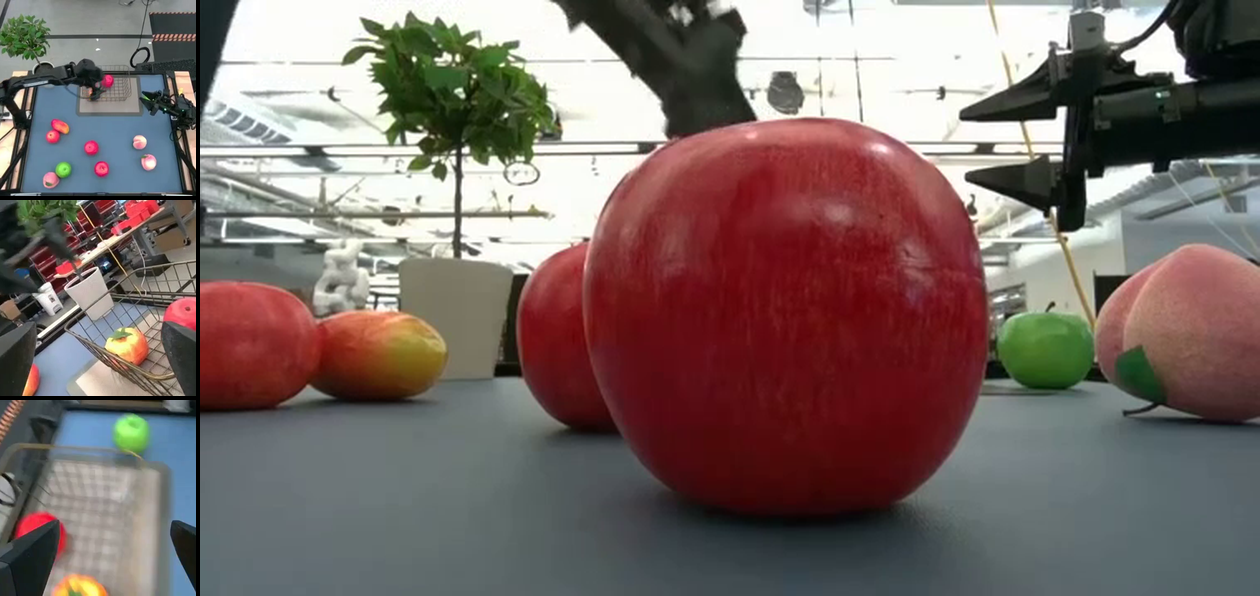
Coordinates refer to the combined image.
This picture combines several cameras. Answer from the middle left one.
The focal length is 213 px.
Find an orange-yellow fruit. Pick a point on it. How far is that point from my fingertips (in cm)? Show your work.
Where the fingertips would meet: pixel (98, 329), depth: about 10.9 cm
Orange-yellow fruit: pixel (126, 343), depth: about 37.1 cm
Forward = object depth - fingertip depth = 37.1 - 10.9 = 26.2 cm
Right of the fingertips: about 7.4 cm
Down from the fingertips: about 6.8 cm
Distance = sqrt(forward^2 + right^2 + down^2) = sqrt(26.2^2 + 7.4^2 + 6.8^2) = 28.1 cm
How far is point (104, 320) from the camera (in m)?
0.64
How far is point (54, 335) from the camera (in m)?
0.73
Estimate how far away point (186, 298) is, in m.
0.35
